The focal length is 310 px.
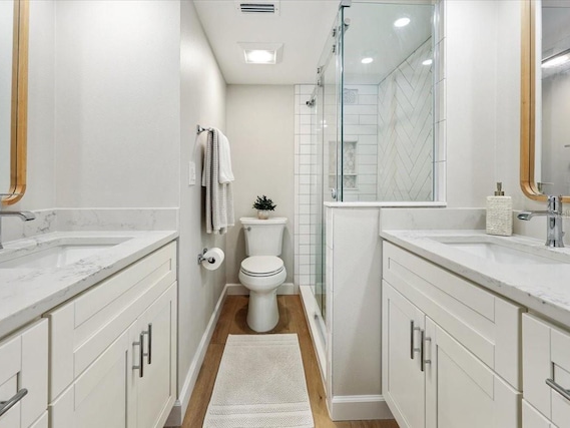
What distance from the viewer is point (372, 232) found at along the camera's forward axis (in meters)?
1.54

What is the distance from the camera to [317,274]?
267cm

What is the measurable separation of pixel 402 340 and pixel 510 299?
2.19ft

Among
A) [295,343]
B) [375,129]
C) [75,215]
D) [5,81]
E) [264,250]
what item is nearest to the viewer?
[5,81]

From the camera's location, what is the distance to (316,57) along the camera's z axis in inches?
102

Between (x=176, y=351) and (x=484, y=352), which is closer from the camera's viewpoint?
(x=484, y=352)

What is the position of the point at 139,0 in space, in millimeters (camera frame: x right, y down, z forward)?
(-703, -1031, 1504)

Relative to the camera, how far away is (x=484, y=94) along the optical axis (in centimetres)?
155

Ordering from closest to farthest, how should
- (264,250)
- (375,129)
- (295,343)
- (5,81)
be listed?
(5,81) → (375,129) → (295,343) → (264,250)

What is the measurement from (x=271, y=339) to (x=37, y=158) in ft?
6.01

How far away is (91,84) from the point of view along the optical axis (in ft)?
4.92

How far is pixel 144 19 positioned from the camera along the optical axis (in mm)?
1510

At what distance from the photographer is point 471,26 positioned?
1541 millimetres

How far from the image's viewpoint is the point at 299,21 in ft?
6.75

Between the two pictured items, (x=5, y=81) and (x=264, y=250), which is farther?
(x=264, y=250)

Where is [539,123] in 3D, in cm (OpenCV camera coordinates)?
(104, -37, 129)

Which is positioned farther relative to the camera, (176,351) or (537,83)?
(176,351)

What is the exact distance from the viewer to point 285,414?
158cm

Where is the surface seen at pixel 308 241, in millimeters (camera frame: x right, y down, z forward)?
(242, 286, 3300)

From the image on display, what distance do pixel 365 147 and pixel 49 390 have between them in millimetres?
1656

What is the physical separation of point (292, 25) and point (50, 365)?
2.22 metres

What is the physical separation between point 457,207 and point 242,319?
1.92 metres

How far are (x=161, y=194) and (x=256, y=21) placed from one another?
135 cm
